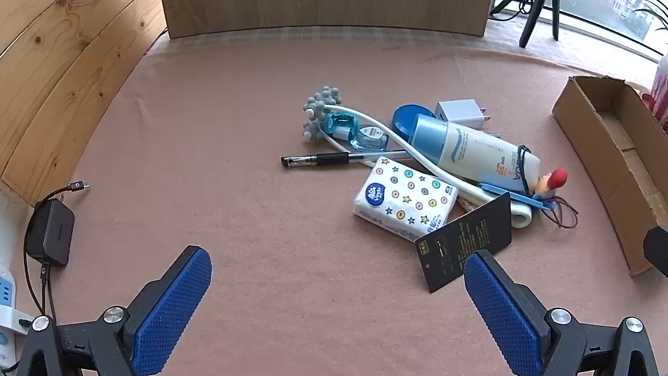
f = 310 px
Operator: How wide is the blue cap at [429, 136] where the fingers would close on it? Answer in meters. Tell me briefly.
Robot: Around 0.030m, I'd say.
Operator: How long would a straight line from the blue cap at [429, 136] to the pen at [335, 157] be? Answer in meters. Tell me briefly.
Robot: ~0.089m
